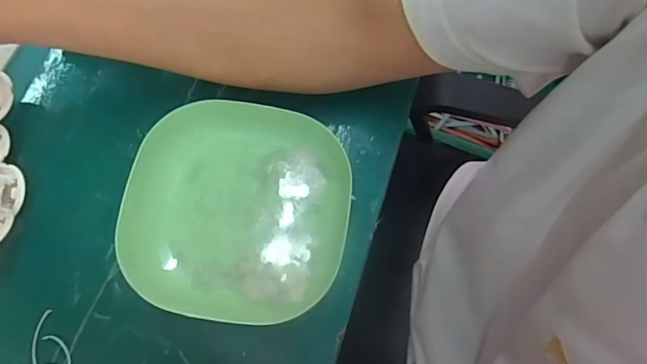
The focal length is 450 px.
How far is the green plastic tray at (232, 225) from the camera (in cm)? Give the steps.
Edge pixels: (118, 212), (350, 212)
Physical size ≈ 15.5 cm
Size in the image = 350 − 118 = 232 px
Distance = focal length × physical size / size in the image = 450 × 15.5 / 232 = 30.1 cm
